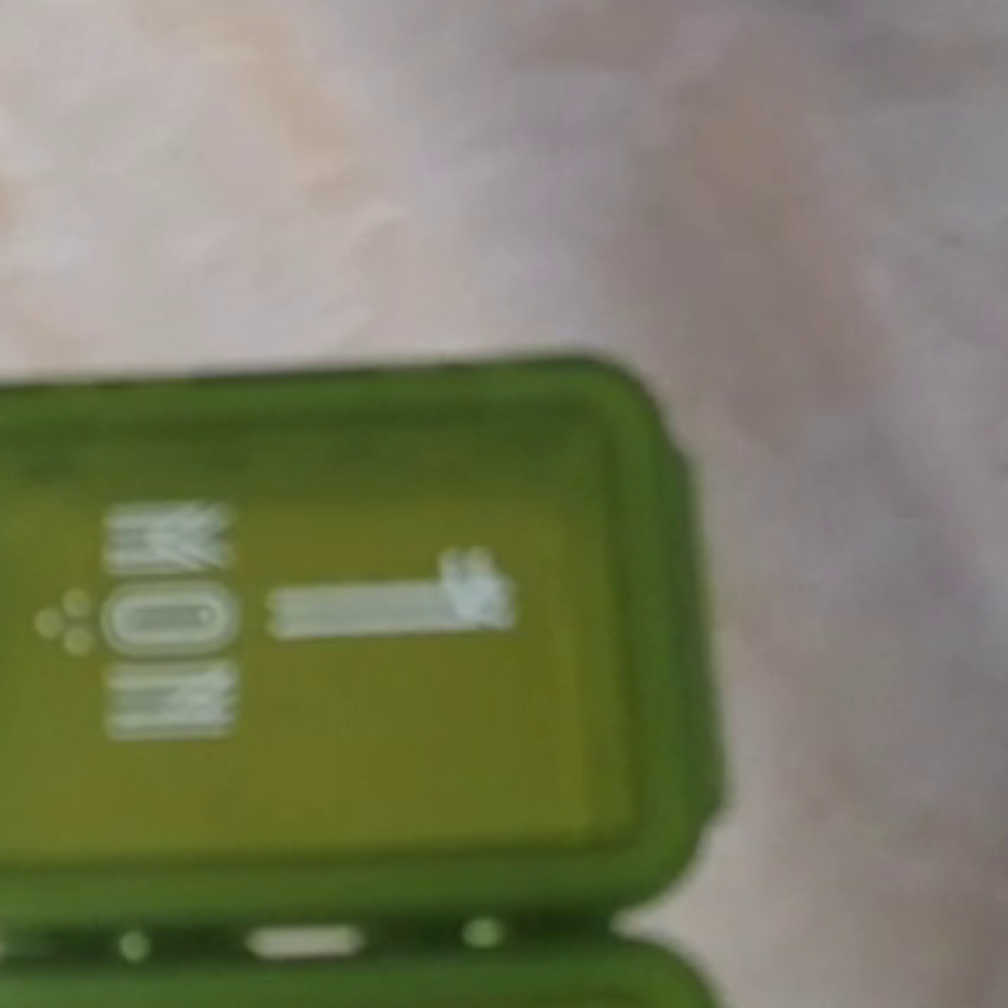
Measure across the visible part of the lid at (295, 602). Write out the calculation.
Actual size ≈ 2.7 cm
Edge pixels: (284, 377), (312, 919)
Apparent size = √((312 − 284)² + (919 − 377)²) = 543 px
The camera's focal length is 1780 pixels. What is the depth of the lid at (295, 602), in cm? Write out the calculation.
Depth = focal length × actual size / apparent size = 1780 × 2.7 / 543 = 8.9 cm
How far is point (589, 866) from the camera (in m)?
0.078
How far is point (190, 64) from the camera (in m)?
0.277
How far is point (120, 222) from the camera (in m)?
0.264
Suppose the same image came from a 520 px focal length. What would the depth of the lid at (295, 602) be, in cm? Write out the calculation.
Depth = focal length × actual size / apparent size = 520 × 2.7 / 543 = 2.6 cm
